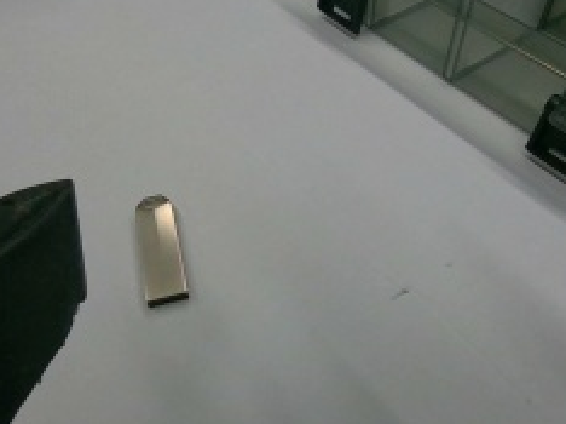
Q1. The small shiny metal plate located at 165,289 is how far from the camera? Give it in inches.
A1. Depth: 6.0 in.

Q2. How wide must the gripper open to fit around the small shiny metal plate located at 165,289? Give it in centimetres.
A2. About 1.2 cm, judging by the image.

